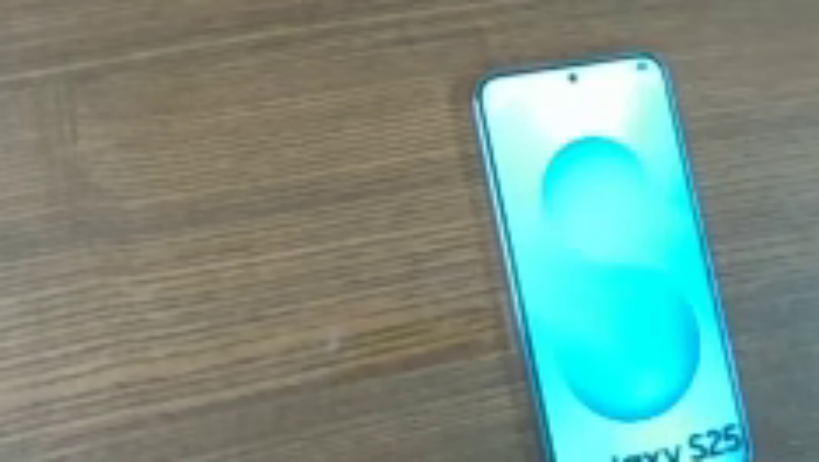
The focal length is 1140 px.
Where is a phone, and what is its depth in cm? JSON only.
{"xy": [607, 253], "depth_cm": 37.9}
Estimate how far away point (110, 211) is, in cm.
34.1
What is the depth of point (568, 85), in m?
0.385
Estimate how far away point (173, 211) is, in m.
0.346
